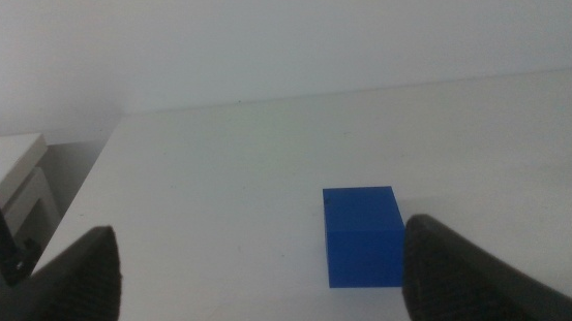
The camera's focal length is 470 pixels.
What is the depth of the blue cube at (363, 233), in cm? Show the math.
True span: about 7.0 cm
Endpoints: (362, 187), (366, 287)
Apparent span = sqrt((366 - 362)^2 + (287 - 187)^2) = 100 px
Depth = focal length * true span / apparent span = 470 * 7.0 / 100 = 32.9 cm
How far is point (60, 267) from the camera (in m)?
0.092
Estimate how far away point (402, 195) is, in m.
0.422
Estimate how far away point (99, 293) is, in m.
0.103
